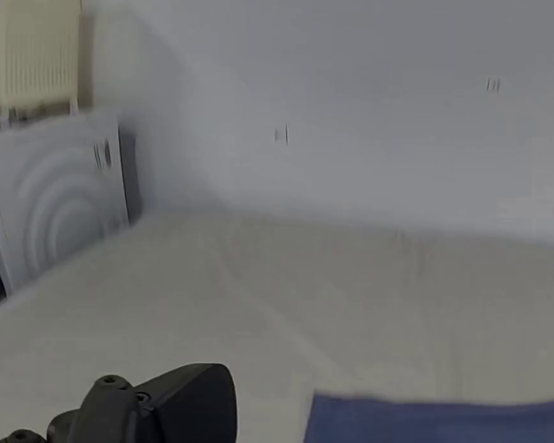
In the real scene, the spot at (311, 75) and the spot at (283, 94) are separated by 10.9 cm, point to point.
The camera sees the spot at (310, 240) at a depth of 99.7 cm.
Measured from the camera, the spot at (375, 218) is 113.1 cm away.
